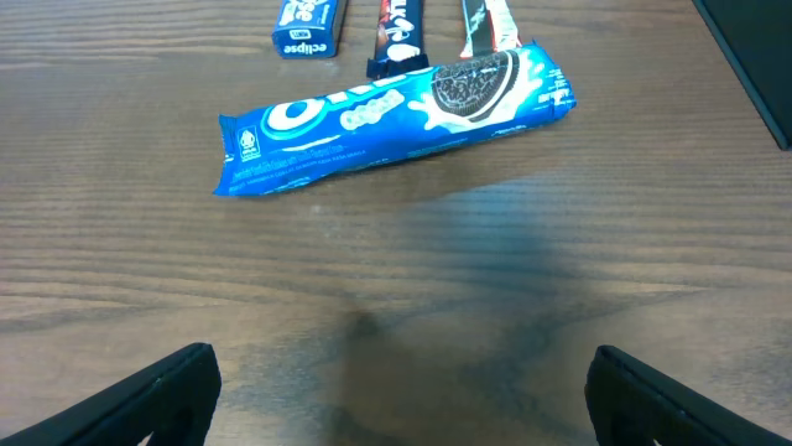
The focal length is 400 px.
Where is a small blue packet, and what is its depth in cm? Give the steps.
Position in the image: (427, 110)
Opposite edges: (226, 159), (564, 80)
Size in pixels = √((564 − 226)² + (159 − 80)²) = 347 px
Physical size ≈ 17.0 cm
Depth = focal length × physical size / size in pixels = 400 × 17.0 / 347 = 19.6 cm
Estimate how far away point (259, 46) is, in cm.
28.1
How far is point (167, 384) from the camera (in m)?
0.076
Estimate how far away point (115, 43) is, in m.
0.295
